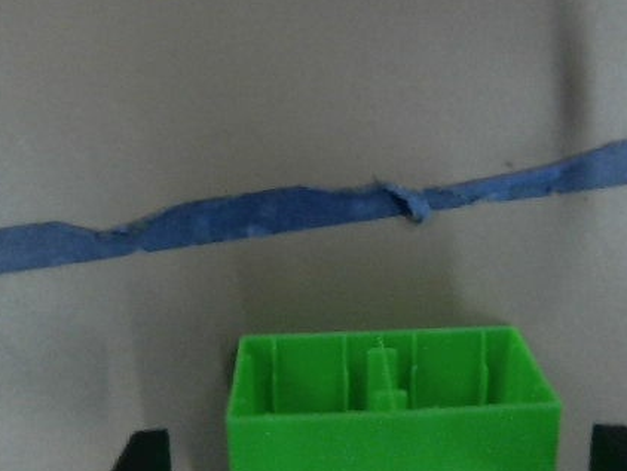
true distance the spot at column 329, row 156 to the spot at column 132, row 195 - 4.3cm
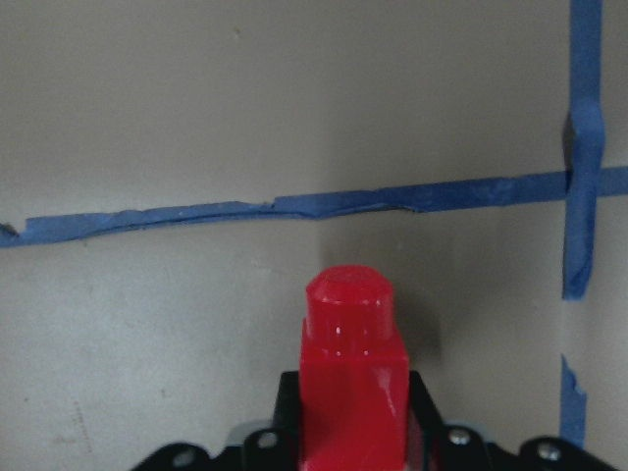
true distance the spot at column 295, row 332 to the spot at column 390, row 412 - 4.9cm
